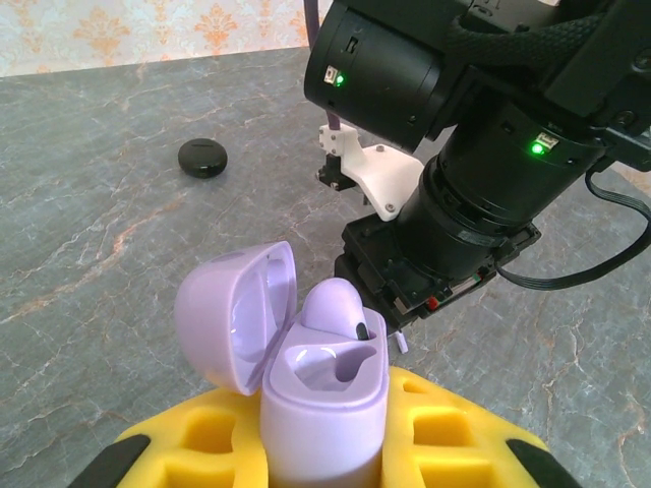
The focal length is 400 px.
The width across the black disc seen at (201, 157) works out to 48 mm.
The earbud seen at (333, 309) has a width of 12 mm.
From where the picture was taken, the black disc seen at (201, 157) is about 404 mm away.
